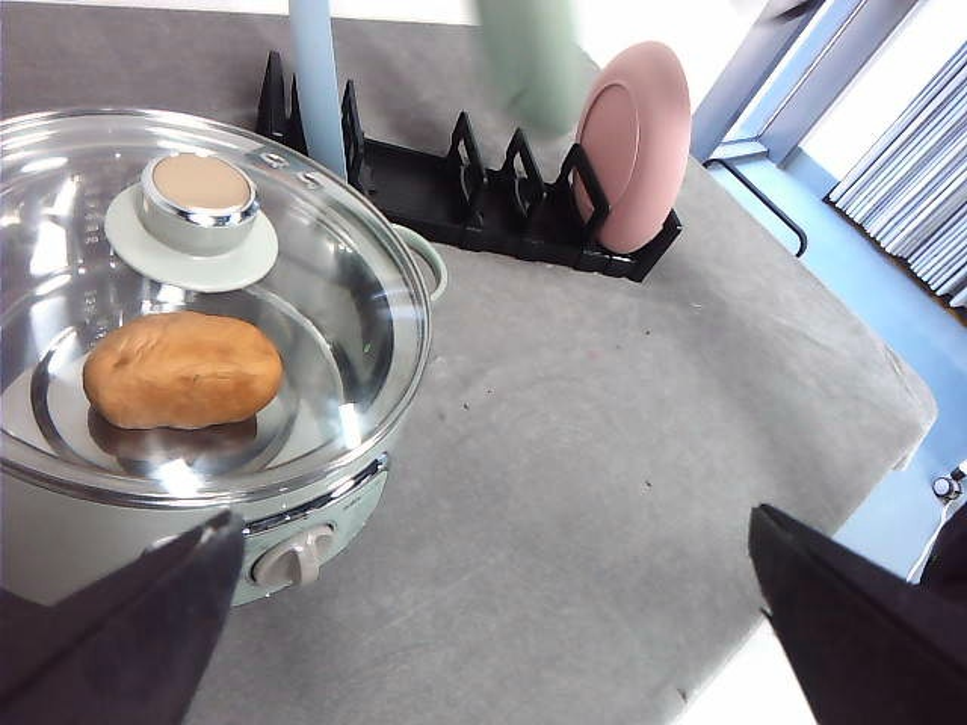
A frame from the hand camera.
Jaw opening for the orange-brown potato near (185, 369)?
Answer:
0.061 m.
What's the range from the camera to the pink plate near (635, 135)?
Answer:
0.636 m.
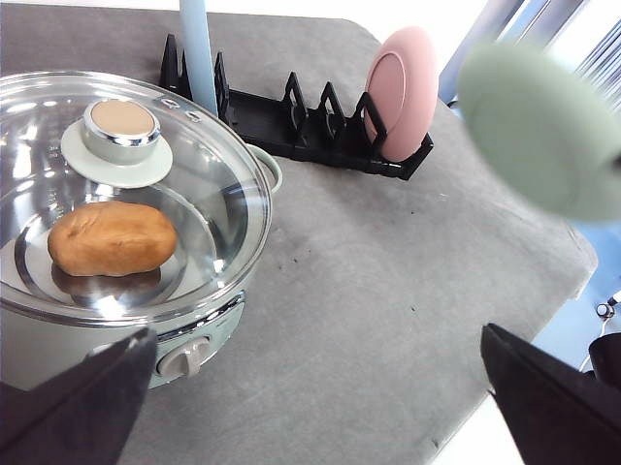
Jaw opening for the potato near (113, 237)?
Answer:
0.062 m.
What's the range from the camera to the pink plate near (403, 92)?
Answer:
0.636 m.
